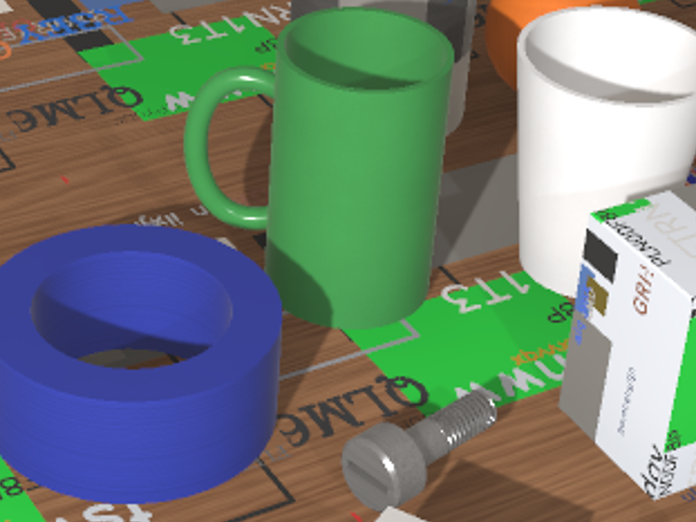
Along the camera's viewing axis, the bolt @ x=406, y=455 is 75.3 centimetres out.
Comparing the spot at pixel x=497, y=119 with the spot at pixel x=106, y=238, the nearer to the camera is the spot at pixel x=106, y=238.
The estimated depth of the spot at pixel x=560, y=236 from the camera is 87.3 centimetres.
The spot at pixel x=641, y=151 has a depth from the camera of 83.6 centimetres.
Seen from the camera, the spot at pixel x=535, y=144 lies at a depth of 85.7 centimetres.
